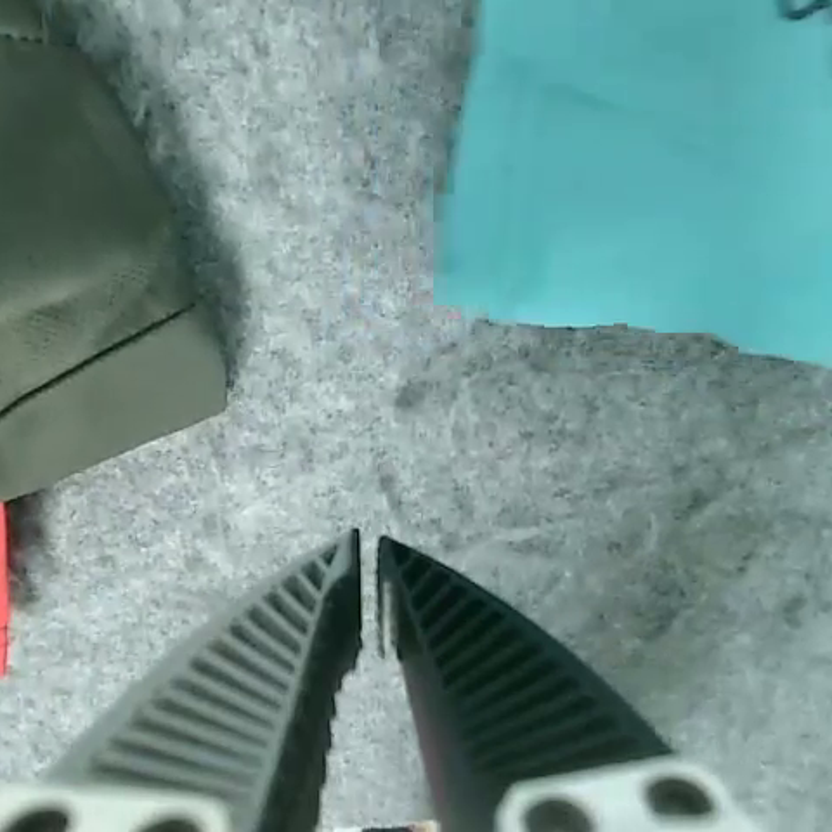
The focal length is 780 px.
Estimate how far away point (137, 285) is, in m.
0.15
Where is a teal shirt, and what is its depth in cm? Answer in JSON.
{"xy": [754, 174], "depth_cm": 16.5}
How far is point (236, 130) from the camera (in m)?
0.16
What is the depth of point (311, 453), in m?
0.19
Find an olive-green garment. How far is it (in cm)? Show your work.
Position in the image: (49, 342)
Opposite edges: (51, 482), (52, 40)
Size in the image = √((52 − 51)² + (482 − 40)²) = 442 px
Real size ≈ 8.6 cm
Distance from the camera = focal length × real size ÷ size in the image = 780 × 8.6 ÷ 442 = 15.2 cm
